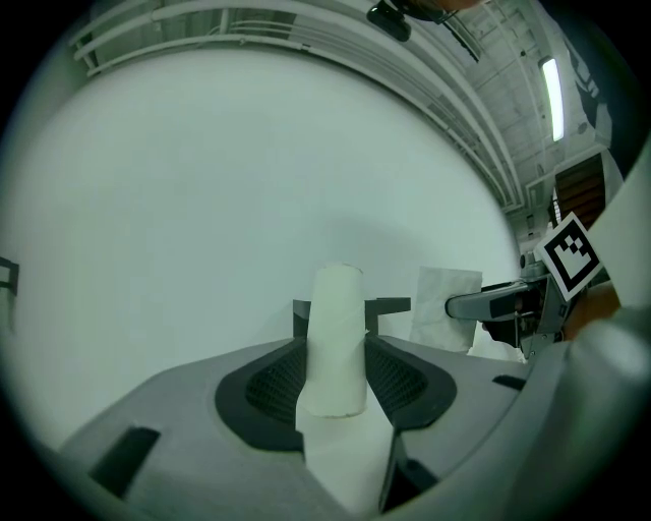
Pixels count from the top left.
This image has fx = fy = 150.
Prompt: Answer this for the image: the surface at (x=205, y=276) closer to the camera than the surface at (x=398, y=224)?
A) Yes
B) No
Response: A

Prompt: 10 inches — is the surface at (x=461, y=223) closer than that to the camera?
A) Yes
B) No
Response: B

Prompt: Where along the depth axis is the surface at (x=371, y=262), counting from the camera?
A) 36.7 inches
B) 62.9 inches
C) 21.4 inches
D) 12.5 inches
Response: D

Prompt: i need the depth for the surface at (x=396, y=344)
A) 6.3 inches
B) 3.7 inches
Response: B

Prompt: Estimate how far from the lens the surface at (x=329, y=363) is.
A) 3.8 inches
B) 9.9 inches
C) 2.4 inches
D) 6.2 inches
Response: A

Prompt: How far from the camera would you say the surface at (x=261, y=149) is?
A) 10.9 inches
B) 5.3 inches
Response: A

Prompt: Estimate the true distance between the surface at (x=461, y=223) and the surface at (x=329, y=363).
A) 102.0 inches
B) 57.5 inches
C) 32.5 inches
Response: C

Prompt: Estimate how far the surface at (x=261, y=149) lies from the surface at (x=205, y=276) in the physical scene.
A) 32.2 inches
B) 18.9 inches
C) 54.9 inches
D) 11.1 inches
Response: D

